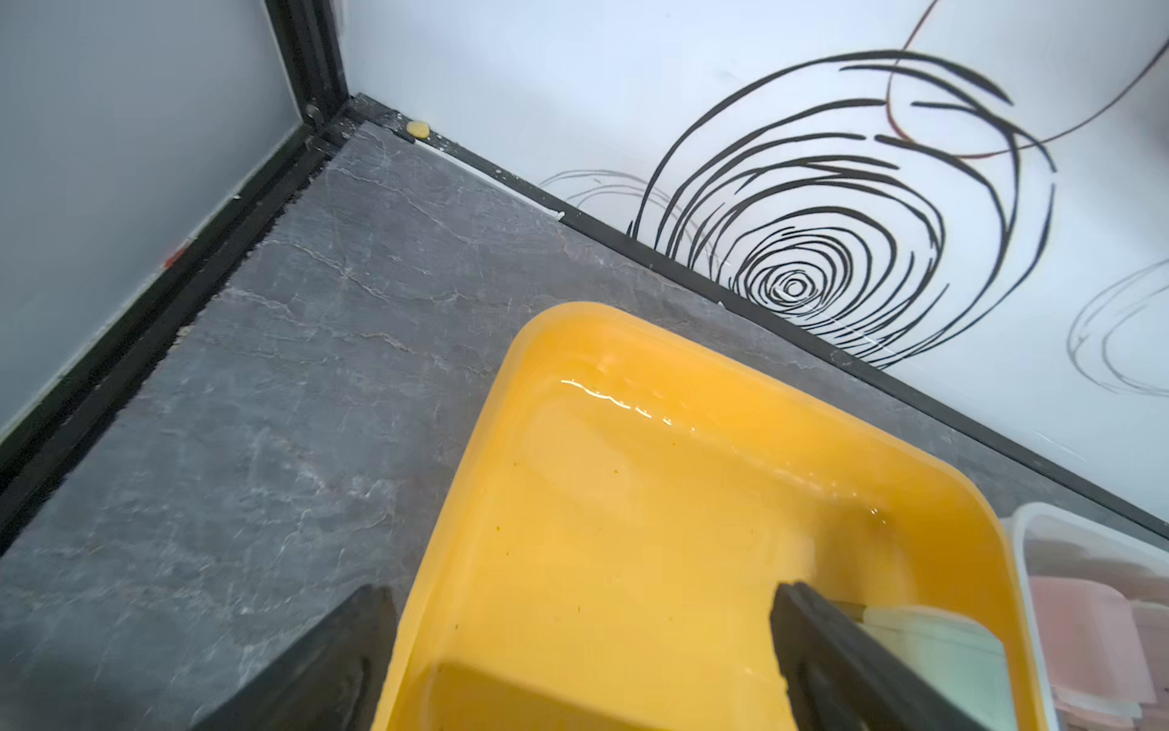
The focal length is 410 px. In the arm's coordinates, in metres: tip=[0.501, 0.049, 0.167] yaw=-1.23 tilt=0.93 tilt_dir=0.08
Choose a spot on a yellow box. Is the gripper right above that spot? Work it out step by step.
Yellow box: at (659, 485)
Going straight down, the gripper lands at: (492, 578)
Error right in the picture ≈ 0.109 m
Error up in the picture ≈ 0.053 m
Picture right, in the arm's axes = (cos(yaw), sin(yaw)) = (cos(-1.23), sin(-1.23)) = (0.334, -0.942)
Picture up, in the arm's axes = (-sin(yaw), cos(yaw)) = (0.942, 0.334)
Move = error right · picture right + error up · picture up = 0.109 · (0.334, -0.942) + 0.053 · (0.942, 0.334) = (0.086, -0.085) m
Target = tip + move = (0.501, 0.049) + (0.086, -0.085) = (0.587, -0.036) m
Length of the move = √(0.086² + (-0.085)²) = 0.121 m
Lined up (within 0.02 m)? 0.121 ≥ 0.02, so no
